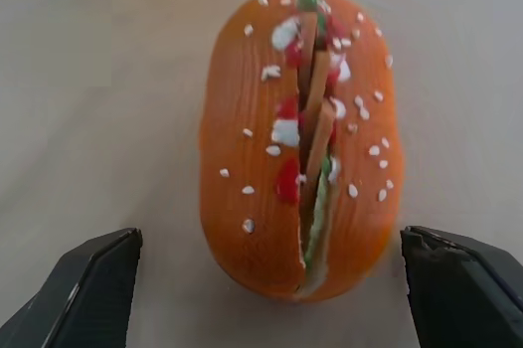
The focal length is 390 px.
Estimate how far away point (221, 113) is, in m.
0.085
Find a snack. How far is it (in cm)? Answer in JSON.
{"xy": [299, 140], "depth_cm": 8.0}
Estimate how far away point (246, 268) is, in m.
0.080
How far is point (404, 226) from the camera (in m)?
0.101
